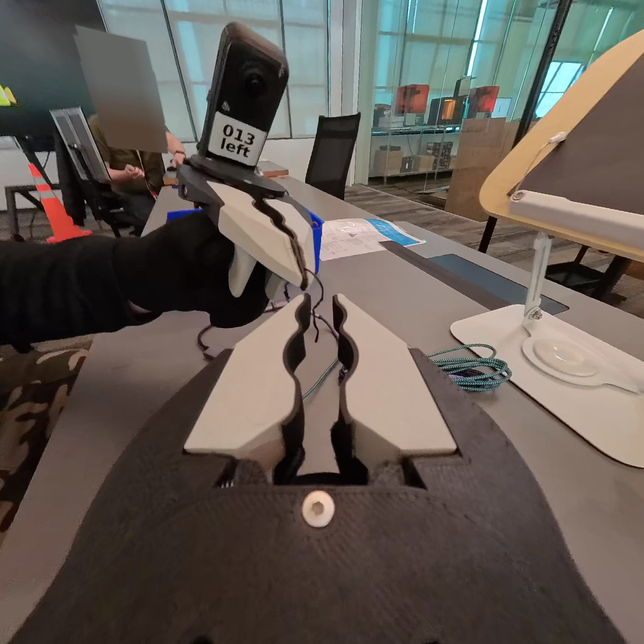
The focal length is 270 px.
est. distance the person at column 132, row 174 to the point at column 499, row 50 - 20 feet
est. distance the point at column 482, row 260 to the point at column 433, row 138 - 19 feet
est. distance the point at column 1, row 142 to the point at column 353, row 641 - 17 feet
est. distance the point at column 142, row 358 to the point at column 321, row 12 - 19 feet
